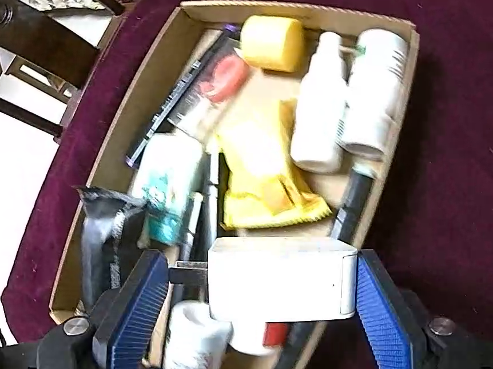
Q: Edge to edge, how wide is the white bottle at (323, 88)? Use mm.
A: 31
